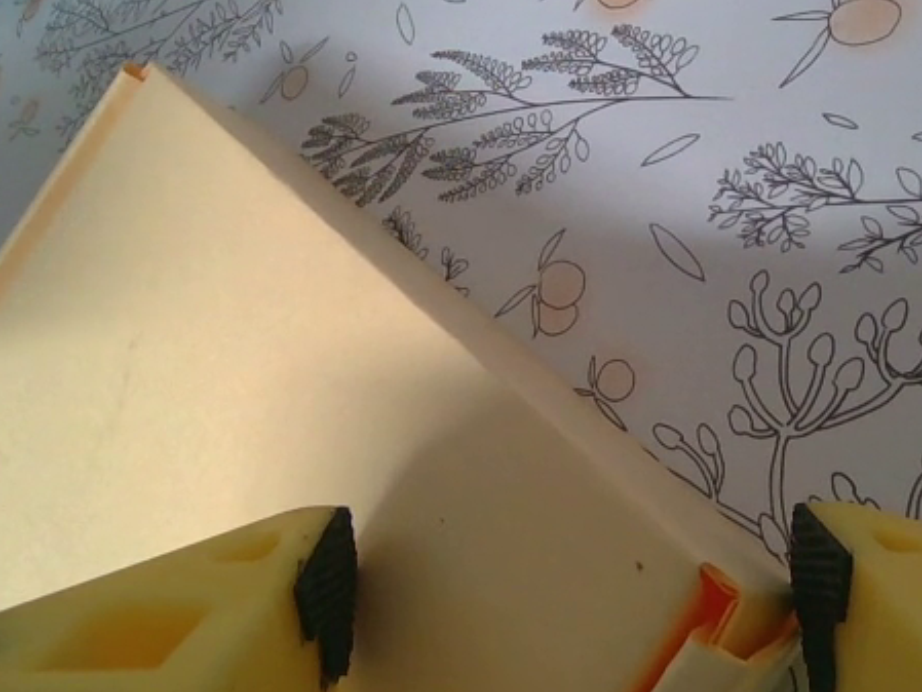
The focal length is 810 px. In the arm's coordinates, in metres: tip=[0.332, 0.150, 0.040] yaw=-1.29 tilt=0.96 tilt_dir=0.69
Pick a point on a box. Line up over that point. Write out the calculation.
Box: at (212, 343)
Going straight down, the gripper lands at: (576, 545)
Error right in the image ≈ -0.058 m
Error up in the image ≈ 0.031 m
Image right, in the arm's axes = (cos(yaw), sin(yaw)) = (cos(-1.29), sin(-1.29)) = (0.277, -0.961)
Image up, in the arm's axes = (-sin(yaw), cos(yaw)) = (0.961, 0.277)
Move = error right · image right + error up · image up = -0.058 · (0.277, -0.961) + 0.031 · (0.961, 0.277) = (0.014, 0.064) m
Goal = tip + move = (0.332, 0.150) + (0.014, 0.064) = (0.346, 0.214) m
Distance to move = √(0.014² + 0.064²) = 0.066 m
Lined up already (within 0.02 m)? 0.066 ≥ 0.02, so no
